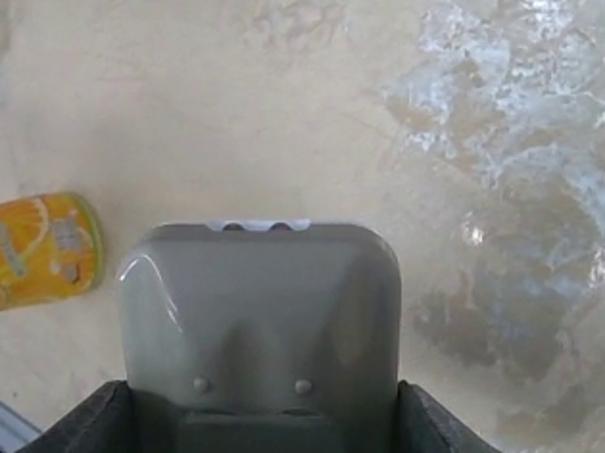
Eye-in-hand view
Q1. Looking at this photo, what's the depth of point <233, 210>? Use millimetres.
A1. Looks like 362 mm.

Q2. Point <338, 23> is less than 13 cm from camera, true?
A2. no

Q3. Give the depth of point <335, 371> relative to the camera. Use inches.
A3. 4.9 in or so.

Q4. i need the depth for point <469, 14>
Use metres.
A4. 0.260 m from the camera.

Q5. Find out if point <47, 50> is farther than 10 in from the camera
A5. yes

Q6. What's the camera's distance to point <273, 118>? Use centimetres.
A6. About 33.2 cm from the camera.

